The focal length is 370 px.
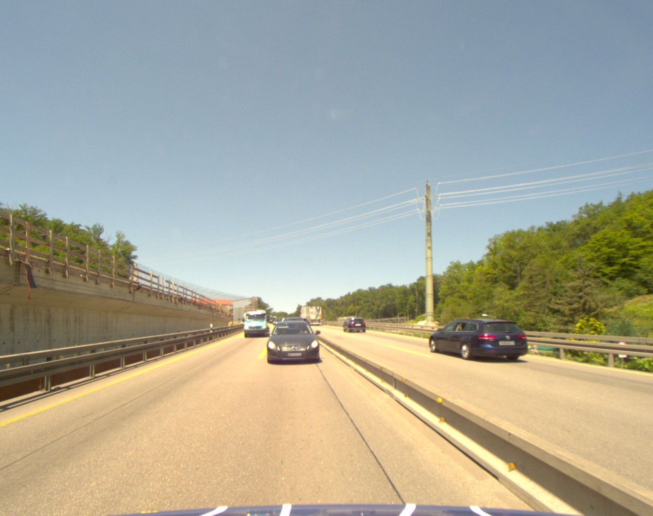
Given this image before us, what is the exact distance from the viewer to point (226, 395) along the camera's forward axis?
24.7 ft

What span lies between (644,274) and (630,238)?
791cm

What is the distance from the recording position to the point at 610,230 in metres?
79.9

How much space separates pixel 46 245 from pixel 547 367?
17901 mm

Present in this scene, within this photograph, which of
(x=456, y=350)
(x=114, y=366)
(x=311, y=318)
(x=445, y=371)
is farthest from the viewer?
(x=311, y=318)

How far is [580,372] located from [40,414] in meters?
13.6

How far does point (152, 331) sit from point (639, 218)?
309ft

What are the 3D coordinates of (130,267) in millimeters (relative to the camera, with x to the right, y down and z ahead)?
(-11601, 537, 20514)

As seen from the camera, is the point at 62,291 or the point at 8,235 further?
the point at 62,291

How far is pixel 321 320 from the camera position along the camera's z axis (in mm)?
70723

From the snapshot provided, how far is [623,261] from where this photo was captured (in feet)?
251

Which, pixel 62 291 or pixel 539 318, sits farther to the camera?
pixel 539 318

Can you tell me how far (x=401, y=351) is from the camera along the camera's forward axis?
1705cm

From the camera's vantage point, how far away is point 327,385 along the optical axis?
8.51 meters

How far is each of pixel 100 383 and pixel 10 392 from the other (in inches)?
127

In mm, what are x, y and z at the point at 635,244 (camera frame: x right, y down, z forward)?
(57110, -1508, 77226)

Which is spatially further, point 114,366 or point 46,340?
point 46,340

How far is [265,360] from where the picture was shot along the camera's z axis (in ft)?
46.1

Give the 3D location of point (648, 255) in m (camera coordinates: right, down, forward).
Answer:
(58.21, 0.60, 75.33)

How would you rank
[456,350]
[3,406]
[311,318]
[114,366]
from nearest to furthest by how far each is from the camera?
[3,406]
[114,366]
[456,350]
[311,318]

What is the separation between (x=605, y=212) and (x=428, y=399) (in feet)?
332

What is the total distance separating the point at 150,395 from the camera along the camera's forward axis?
24.3 feet

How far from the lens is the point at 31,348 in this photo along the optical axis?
13.1m
